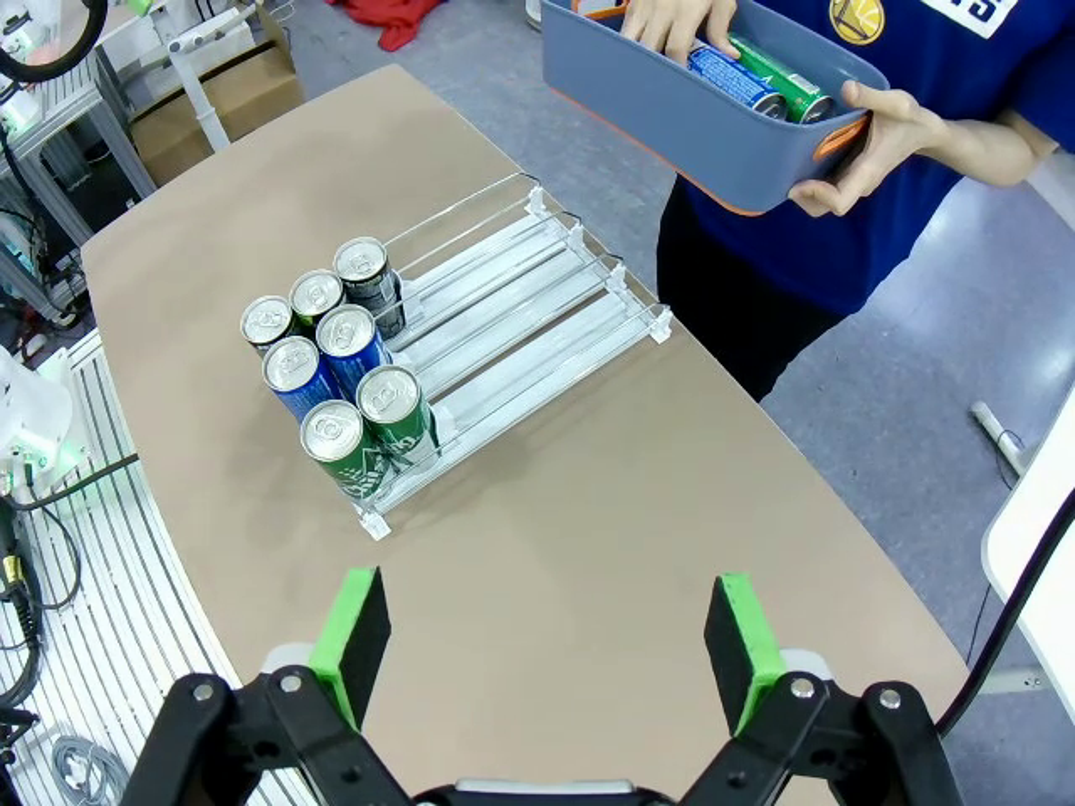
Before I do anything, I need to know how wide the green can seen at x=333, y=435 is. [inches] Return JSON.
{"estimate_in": 1.8}
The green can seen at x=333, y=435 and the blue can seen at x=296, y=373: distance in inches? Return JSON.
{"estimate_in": 2.7}
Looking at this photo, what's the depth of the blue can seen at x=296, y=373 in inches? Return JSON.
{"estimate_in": 18.6}
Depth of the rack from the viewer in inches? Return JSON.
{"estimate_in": 26.0}
